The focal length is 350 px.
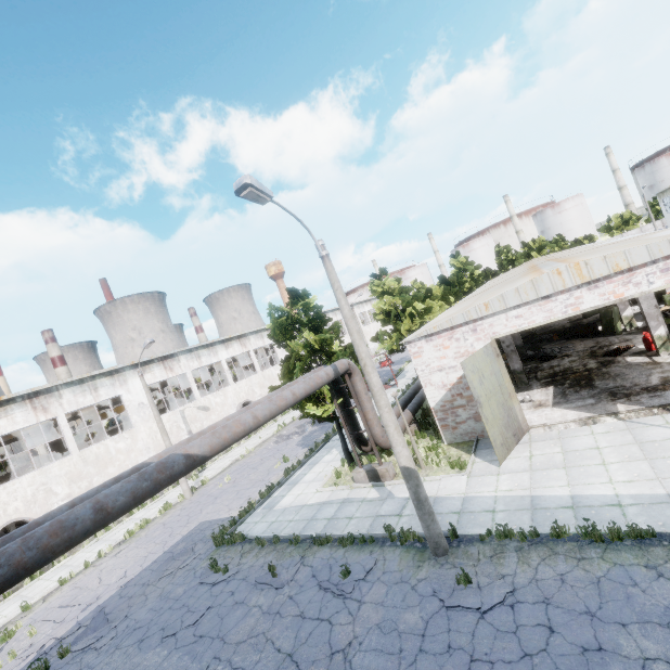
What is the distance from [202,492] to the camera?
2235 cm

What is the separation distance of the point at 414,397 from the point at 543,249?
235ft

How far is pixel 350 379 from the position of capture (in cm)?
1505

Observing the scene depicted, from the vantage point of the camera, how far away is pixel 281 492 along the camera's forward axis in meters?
17.4

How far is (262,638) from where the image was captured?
8788 millimetres

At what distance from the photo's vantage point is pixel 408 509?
11.9 meters

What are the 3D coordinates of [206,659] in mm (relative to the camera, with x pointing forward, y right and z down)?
(8784, -3276, 8281)

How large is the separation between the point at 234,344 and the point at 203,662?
2887 centimetres

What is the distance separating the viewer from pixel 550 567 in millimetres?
7704

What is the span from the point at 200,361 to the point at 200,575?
2124 cm

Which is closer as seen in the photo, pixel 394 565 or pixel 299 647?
pixel 299 647

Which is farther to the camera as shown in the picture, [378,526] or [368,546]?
[378,526]

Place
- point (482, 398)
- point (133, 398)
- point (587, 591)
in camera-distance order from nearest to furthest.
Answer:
point (587, 591)
point (482, 398)
point (133, 398)

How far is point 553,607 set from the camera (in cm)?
682

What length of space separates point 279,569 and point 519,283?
13.6 metres

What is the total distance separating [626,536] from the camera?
777 centimetres

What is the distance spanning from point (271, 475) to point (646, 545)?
17066 mm

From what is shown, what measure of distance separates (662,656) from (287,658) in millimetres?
7085

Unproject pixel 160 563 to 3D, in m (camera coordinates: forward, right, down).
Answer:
(14.91, -7.54, 9.90)

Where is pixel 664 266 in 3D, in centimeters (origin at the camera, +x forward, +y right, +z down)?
(1119, 1047, -218)

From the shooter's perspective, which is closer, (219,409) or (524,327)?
(524,327)

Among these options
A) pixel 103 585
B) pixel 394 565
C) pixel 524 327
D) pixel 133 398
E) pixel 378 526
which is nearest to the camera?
pixel 394 565

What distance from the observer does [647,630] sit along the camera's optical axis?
19.3ft
